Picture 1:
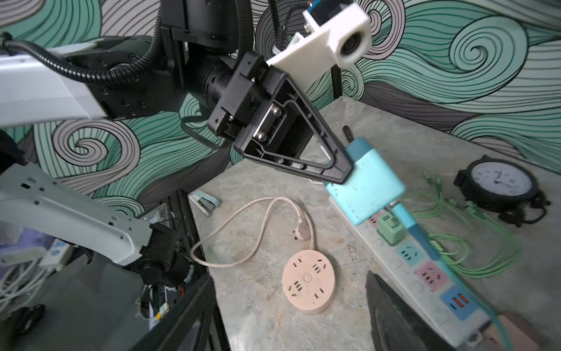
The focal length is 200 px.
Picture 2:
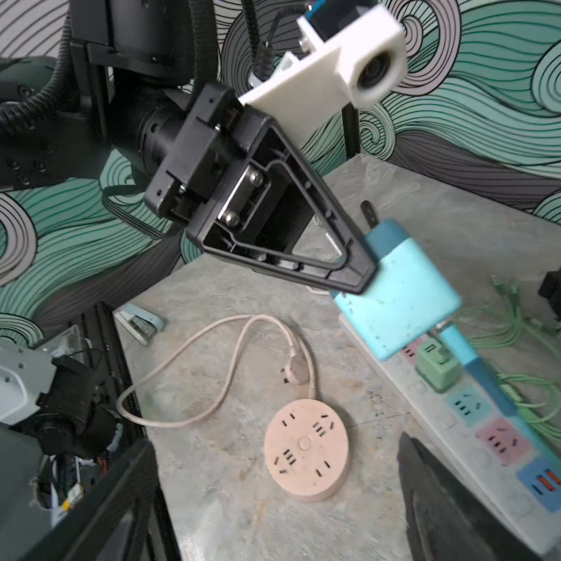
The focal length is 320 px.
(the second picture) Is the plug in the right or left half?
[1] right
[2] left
1
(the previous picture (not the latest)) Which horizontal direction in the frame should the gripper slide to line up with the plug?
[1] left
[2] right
2
